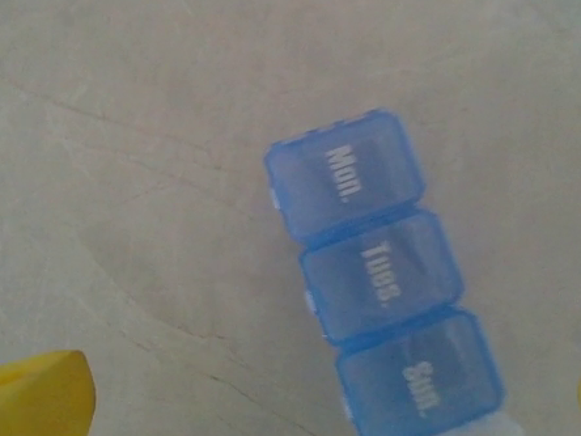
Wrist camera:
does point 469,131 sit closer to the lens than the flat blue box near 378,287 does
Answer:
no
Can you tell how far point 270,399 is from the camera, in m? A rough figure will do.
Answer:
about 0.16m
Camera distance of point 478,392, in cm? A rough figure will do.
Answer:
about 13cm
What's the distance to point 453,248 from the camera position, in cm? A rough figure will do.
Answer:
about 16cm
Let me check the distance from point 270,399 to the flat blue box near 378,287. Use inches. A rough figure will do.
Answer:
about 2in
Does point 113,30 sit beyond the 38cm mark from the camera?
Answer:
no
